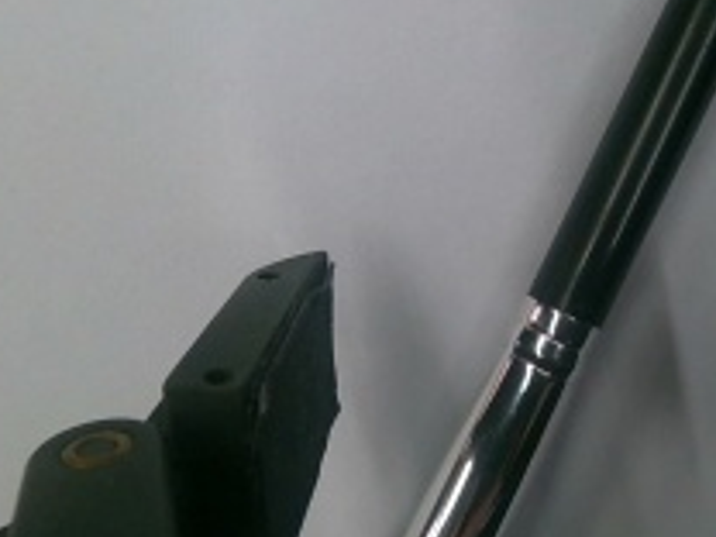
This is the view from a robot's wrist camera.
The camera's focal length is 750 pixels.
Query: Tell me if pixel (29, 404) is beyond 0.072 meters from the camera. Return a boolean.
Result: True
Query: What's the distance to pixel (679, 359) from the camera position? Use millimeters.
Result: 113 millimeters or so.
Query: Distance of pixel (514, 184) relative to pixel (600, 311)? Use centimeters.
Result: About 2.5 centimeters, straight-line.
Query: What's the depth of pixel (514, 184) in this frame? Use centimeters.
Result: About 11.7 centimeters.
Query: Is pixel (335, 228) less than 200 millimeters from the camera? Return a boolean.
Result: True
